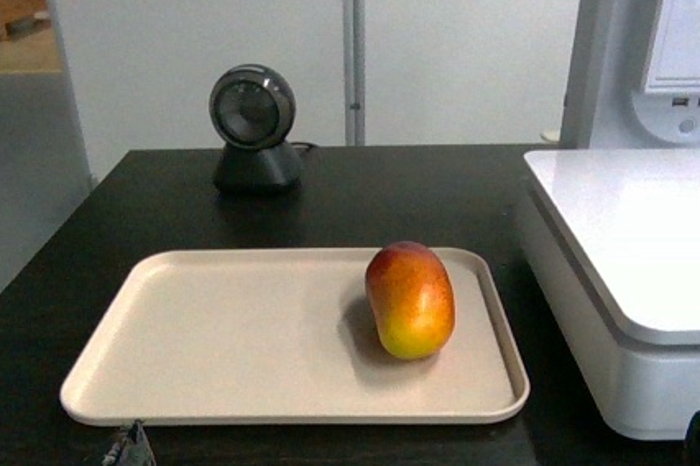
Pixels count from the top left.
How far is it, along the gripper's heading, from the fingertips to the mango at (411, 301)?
That'd be 304 millimetres.
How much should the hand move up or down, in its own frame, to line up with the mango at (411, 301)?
For the arm to point straight at the mango at (411, 301), its up/down shift in the gripper's frame is 160 millimetres down.
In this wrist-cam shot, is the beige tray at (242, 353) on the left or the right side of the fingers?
Easy: left.
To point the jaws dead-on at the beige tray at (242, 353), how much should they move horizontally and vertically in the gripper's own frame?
It's 87 millimetres to the left and 211 millimetres down in the gripper's frame.
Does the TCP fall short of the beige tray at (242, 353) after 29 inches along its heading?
No
